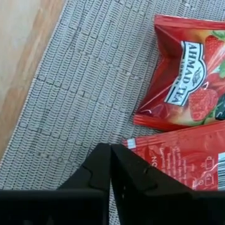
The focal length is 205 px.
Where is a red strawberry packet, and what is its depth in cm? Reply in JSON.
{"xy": [200, 75], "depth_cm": 10.3}
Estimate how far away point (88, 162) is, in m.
0.078
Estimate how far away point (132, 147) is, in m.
0.104
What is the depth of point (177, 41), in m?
0.100
